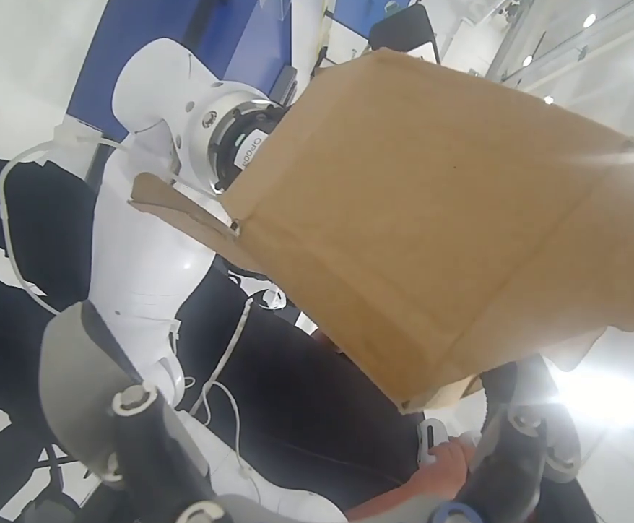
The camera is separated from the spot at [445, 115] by 10 centimetres.
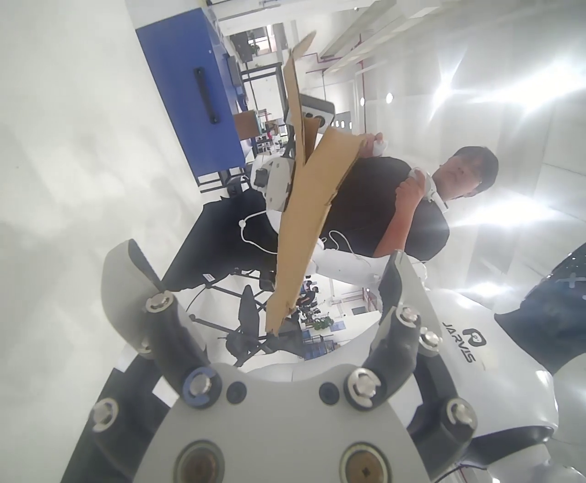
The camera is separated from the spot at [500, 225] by 411 centimetres.
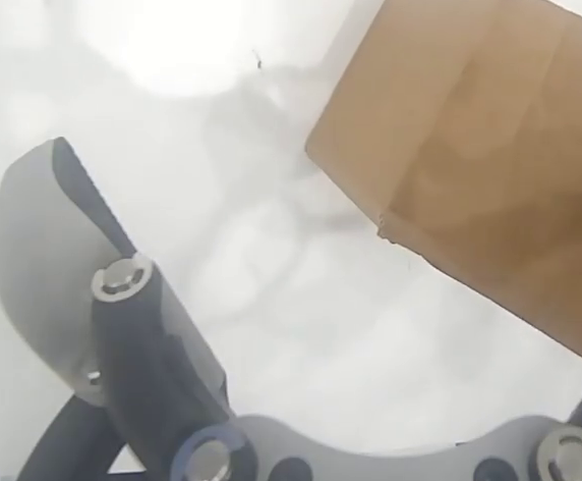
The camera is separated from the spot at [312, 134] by 20 centimetres.
